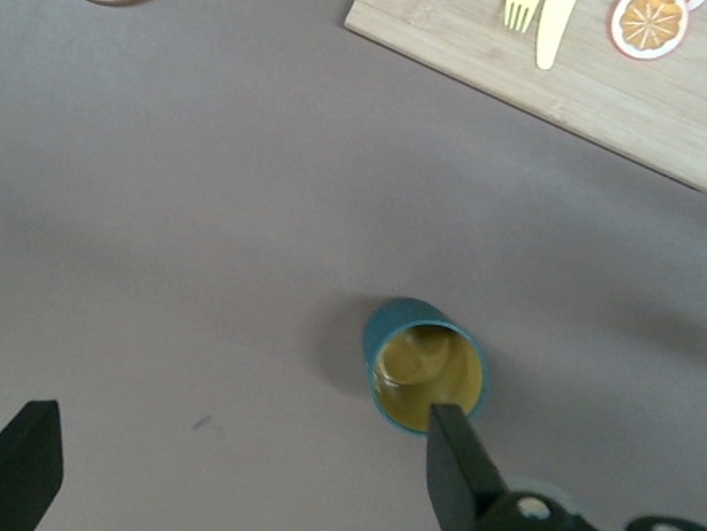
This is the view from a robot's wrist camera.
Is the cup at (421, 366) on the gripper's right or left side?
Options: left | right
right

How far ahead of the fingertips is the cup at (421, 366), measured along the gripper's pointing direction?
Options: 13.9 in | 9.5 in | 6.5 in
13.9 in

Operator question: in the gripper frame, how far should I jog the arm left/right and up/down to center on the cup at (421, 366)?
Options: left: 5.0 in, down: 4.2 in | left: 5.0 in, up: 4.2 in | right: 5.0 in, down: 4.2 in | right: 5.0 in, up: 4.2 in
right: 5.0 in, down: 4.2 in

